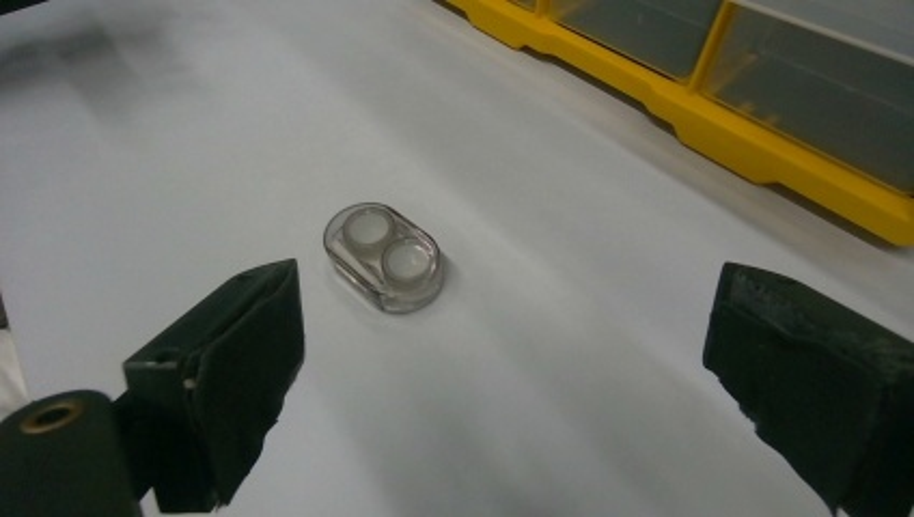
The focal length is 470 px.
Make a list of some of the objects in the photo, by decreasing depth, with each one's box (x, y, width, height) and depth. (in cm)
yellow plastic organizer box: [446, 0, 468, 246]; 22.8 cm
clear grey plastic case: [323, 202, 121, 110]; 21.9 cm

